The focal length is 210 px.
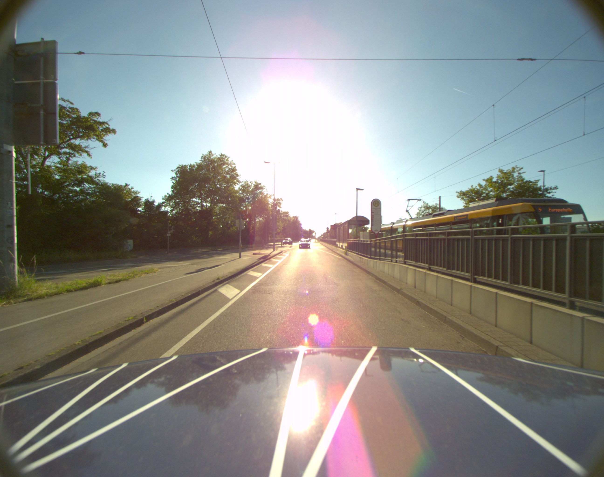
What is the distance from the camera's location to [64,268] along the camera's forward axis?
42.4 ft

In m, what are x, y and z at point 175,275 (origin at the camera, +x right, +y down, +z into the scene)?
(-5.89, 1.60, 9.78)

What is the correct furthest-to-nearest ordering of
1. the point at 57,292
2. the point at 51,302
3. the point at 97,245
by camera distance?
the point at 97,245, the point at 57,292, the point at 51,302

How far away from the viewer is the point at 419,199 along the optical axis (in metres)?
21.1

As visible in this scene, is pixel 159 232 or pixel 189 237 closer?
pixel 159 232

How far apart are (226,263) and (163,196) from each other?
1130 inches

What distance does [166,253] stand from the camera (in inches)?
922

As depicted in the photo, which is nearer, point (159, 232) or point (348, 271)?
point (348, 271)

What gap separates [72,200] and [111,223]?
290 centimetres

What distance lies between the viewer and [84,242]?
1737 centimetres

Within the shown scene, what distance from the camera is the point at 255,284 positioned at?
780 cm

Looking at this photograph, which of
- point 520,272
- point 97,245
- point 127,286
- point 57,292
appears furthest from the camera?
point 97,245

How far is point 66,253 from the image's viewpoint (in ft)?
47.9

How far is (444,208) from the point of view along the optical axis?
52.5 meters

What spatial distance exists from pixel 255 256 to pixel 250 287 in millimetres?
12243

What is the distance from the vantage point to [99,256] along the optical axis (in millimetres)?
16612

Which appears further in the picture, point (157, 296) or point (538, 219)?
point (538, 219)

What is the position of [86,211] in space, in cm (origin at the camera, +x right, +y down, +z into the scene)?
(-1797, -244, 1758)

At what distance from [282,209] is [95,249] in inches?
1731

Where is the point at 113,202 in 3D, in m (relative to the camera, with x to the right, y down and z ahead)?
(-16.34, -3.33, 18.25)

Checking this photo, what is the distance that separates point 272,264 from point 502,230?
14472 millimetres

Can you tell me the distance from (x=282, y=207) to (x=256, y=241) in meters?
14.6

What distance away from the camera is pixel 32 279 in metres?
5.40
